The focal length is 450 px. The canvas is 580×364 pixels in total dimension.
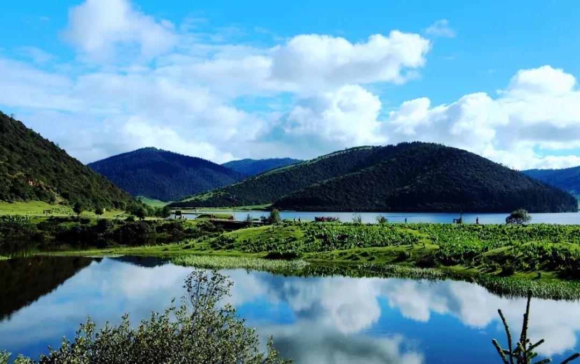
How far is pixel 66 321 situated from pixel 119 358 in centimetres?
2904

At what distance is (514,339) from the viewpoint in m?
38.9

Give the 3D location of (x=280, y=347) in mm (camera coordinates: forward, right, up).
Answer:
(35406, -732, -12867)

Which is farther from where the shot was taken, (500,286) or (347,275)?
(347,275)

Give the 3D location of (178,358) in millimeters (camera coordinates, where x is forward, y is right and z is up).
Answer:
(17250, -4230, -6717)

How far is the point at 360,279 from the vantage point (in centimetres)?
6556

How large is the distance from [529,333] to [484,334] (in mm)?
3625

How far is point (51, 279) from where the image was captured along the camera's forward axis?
6494cm

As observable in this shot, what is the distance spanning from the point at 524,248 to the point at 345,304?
37085mm

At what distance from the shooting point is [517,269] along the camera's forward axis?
6531 cm

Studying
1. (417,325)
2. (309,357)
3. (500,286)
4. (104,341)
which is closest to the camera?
(104,341)

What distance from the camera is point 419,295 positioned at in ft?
180

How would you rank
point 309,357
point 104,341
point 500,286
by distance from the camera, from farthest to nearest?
point 500,286 → point 309,357 → point 104,341

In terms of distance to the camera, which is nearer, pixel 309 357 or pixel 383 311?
pixel 309 357

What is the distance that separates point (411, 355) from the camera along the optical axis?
1340 inches

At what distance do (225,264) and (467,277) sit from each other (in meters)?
39.1

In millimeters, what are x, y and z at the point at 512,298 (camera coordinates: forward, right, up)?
(52750, 25777, -13559)

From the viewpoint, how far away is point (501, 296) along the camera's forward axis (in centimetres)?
5431

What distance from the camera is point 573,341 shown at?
37.0m

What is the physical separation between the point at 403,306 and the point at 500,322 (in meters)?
9.89

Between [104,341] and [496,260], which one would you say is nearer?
[104,341]

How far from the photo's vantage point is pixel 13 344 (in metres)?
35.8

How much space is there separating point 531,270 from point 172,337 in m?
60.5
